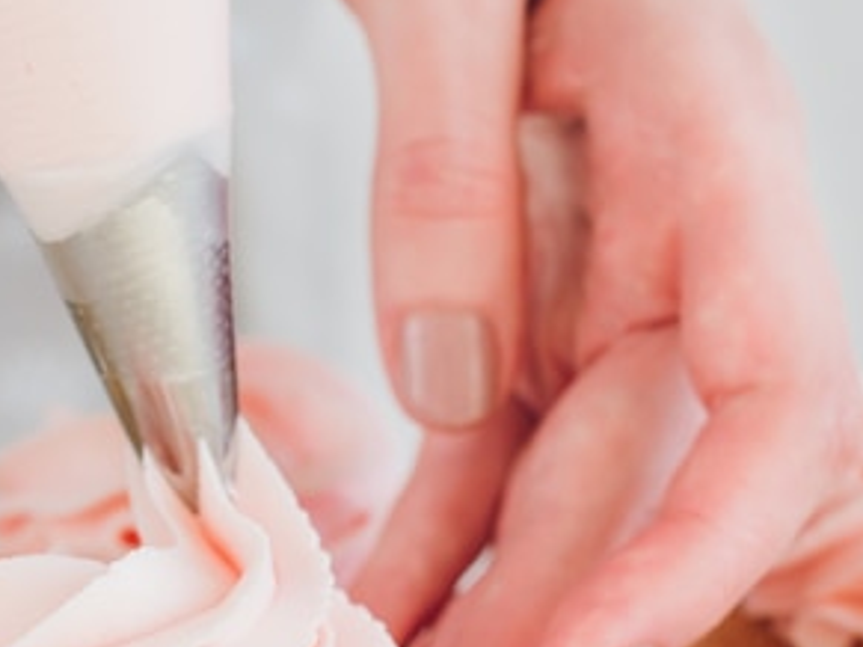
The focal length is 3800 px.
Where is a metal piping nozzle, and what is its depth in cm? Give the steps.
Pixel: (161, 316)
Edges: (149, 182), (194, 506)
Size in the image = sqrt((194 - 149)**2 + (506 - 182)**2) = 327 px
Actual size ~ 3.6 cm
Depth = focal length * actual size / size in the image = 3800 * 3.6 / 327 = 41.8 cm
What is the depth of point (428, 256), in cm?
49.9
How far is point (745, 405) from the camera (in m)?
0.465
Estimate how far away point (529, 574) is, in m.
0.494
